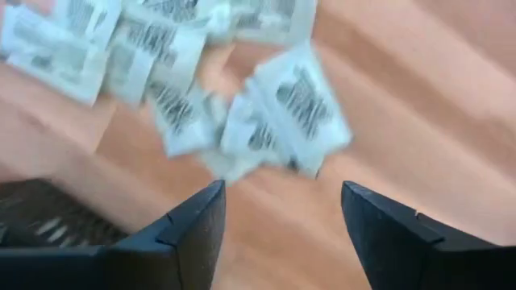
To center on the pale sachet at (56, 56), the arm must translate left.
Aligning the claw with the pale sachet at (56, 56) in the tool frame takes 0.133 m to the left and 0.051 m up.
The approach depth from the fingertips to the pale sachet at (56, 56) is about 0.067 m.
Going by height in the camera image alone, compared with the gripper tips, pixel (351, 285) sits lower.
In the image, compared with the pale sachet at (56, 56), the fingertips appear lower.
